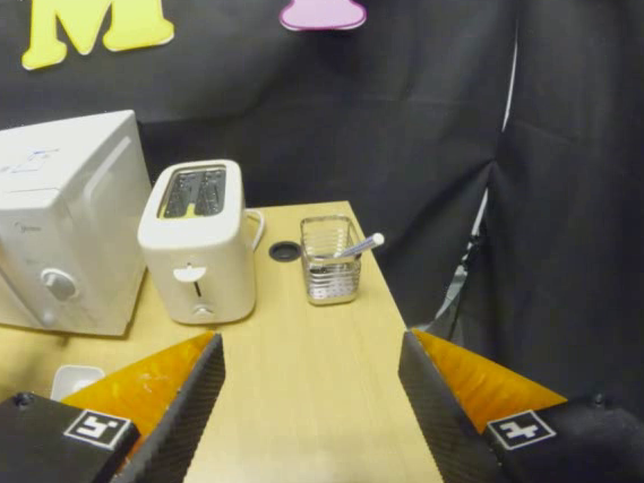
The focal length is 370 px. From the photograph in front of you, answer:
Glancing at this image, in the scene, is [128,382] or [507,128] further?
[507,128]

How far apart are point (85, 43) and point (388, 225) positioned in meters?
0.879

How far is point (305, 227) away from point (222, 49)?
43.9cm

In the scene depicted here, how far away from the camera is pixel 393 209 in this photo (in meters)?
0.900

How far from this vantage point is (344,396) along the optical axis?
1.293 feet

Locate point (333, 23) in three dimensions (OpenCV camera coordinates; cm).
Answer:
(2.9, -48.4, 59.5)

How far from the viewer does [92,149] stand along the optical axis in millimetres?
371

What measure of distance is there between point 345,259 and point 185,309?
0.227m

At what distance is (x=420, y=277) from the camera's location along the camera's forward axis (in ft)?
3.663

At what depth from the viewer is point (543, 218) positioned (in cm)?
72.0

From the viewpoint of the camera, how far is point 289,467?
0.312 m

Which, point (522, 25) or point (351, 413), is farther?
point (522, 25)

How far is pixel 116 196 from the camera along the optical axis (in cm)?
43.8

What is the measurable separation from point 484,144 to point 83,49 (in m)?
0.978

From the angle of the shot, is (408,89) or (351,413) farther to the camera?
(408,89)

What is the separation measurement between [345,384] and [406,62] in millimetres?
694

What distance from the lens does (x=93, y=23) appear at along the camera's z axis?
501 mm

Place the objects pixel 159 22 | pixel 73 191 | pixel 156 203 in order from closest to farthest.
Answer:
pixel 73 191
pixel 156 203
pixel 159 22

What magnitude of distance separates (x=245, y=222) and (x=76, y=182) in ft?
0.749

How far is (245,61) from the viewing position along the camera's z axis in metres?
0.622

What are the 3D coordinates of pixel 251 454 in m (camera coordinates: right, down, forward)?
(-0.070, 0.264, 0.324)

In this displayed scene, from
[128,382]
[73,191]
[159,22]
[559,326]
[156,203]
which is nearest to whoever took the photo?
[128,382]

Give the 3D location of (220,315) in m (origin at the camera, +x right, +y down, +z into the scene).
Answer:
(-0.134, 0.115, 0.465)
